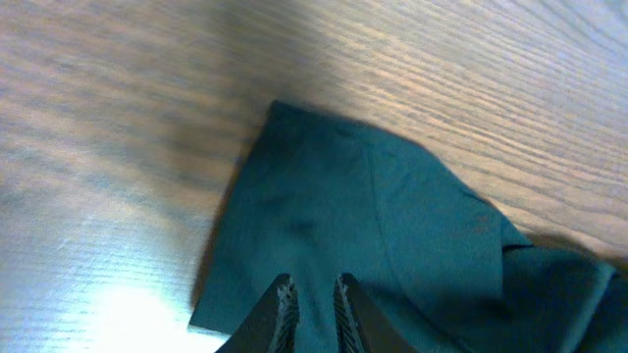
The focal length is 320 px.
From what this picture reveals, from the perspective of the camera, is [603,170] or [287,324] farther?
[603,170]

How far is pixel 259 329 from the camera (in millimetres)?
61

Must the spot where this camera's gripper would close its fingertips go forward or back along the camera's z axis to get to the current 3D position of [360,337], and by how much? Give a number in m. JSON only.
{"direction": "back", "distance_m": 0.035}

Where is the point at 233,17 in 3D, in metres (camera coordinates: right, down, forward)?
(-0.045, -0.085, 0.169)

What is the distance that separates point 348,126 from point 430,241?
9.2 centimetres

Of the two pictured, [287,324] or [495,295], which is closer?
[287,324]

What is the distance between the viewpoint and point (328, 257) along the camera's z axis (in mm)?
181

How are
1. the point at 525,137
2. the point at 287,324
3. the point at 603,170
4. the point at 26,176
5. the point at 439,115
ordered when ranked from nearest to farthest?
the point at 287,324
the point at 26,176
the point at 439,115
the point at 525,137
the point at 603,170

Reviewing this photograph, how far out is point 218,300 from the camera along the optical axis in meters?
0.16

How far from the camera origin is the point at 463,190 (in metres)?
0.22

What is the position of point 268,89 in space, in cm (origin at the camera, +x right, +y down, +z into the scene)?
(-2.6, -4.8, 17.4)

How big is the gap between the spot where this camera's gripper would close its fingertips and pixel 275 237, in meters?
0.08

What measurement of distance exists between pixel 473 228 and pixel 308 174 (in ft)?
0.41

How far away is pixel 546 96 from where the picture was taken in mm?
253

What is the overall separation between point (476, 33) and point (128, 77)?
0.749 ft

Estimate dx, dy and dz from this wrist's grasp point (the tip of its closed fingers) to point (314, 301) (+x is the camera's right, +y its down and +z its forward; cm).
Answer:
(0.0, 3.5, 7.9)

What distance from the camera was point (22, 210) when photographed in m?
0.13

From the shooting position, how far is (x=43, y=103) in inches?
5.45

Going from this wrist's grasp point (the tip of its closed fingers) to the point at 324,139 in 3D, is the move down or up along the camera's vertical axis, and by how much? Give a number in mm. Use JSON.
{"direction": "up", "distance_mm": 55}

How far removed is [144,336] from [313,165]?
0.12 m

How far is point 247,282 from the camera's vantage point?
0.16 meters

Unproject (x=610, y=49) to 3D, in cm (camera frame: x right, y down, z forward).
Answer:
(26.7, -11.6, 28.6)

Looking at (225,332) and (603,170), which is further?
(603,170)

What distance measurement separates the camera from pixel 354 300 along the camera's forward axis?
74 millimetres

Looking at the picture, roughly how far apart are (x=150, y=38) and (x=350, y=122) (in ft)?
0.37

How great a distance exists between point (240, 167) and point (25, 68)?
10.1 cm

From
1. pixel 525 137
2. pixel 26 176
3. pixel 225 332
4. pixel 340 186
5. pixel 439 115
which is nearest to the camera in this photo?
pixel 26 176
